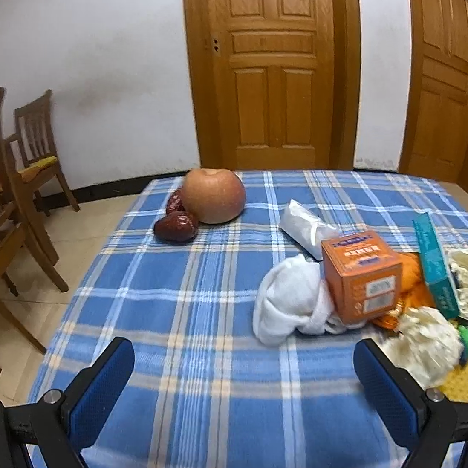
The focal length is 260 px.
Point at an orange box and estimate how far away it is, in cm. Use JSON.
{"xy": [361, 279], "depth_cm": 14.8}
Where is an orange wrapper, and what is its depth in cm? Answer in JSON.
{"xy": [410, 281], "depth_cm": 17.1}
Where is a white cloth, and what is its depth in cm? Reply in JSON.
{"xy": [291, 302], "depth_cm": 16.6}
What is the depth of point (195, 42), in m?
1.034
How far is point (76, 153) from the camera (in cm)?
139.8
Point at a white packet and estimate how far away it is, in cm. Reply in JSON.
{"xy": [302, 226], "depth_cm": 25.4}
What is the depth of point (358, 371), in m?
0.103
